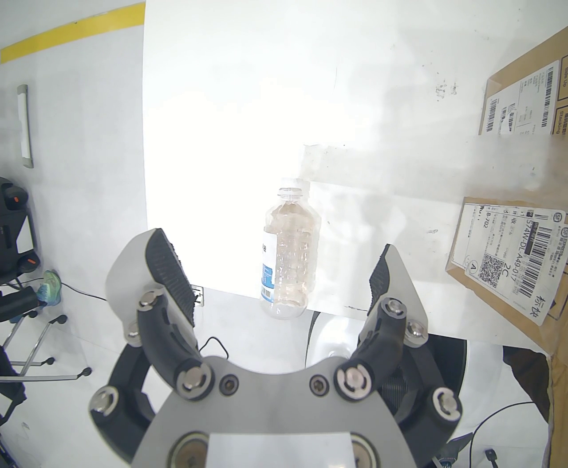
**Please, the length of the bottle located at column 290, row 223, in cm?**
I make the bottle located at column 290, row 223 about 18.2cm.

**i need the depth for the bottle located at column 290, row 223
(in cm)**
Around 22.6cm.

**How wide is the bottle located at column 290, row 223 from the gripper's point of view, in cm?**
Maybe 5.5cm.

